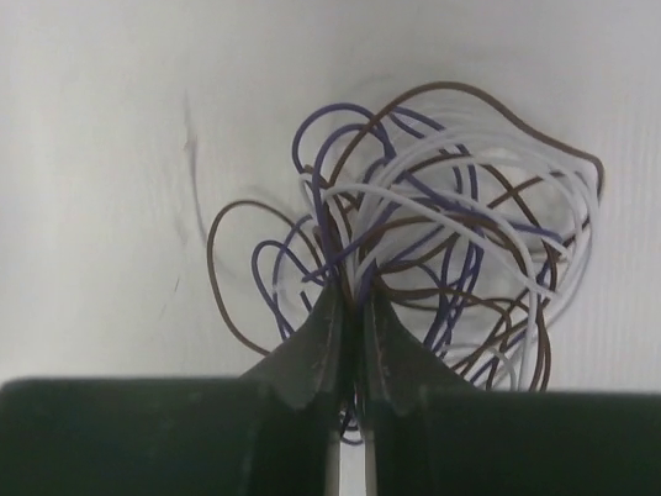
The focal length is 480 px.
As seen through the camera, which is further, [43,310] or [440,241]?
[43,310]

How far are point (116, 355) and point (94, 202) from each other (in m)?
0.076

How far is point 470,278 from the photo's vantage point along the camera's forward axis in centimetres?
20.0

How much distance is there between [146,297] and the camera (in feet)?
0.758

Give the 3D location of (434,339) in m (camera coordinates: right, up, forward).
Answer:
(0.046, -0.040, 0.207)

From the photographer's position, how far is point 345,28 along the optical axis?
18.6cm

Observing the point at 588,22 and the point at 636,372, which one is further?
the point at 636,372

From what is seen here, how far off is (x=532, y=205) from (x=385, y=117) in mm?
69

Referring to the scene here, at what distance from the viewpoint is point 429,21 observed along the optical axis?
18.0cm

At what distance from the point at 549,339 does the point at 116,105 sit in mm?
213

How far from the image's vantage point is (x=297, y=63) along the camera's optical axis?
0.192m

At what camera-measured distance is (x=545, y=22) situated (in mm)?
174

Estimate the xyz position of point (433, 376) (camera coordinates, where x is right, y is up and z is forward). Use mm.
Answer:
(18, -22, 82)

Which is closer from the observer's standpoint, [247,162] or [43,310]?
[247,162]

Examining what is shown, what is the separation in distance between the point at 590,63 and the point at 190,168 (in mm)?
166

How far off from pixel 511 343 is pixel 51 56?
0.231 metres

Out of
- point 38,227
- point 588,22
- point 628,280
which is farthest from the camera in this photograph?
point 38,227

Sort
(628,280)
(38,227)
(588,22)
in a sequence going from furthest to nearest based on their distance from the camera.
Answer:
(38,227) → (628,280) → (588,22)

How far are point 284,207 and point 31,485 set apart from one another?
0.181 m

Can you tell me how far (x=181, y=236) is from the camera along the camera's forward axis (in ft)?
0.721

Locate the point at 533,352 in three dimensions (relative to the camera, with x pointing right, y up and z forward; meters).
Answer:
(0.092, -0.047, 0.210)

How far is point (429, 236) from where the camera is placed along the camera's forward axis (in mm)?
188

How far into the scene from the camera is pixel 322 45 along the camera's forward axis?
18.8 cm
